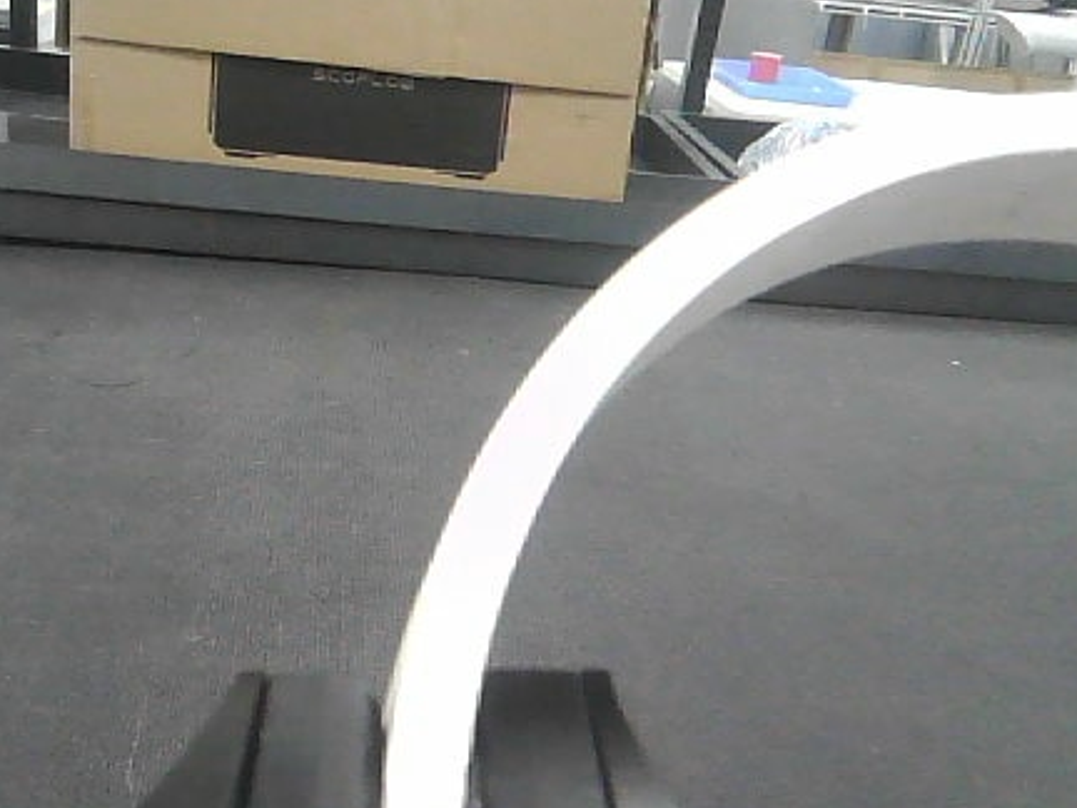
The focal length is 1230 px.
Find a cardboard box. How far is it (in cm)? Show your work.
Pixel: (260, 26)
Edge pixels: (70, 5), (642, 67)
Size in the image = sqrt((642 - 70)^2 + (67 - 5)^2) = 575 px
True size: about 45.0 cm
Distance from the camera = focal length * true size / size in the image = 1230 * 45.0 / 575 = 96.3 cm
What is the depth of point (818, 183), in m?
0.119
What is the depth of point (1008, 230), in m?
0.150
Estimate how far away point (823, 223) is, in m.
0.123
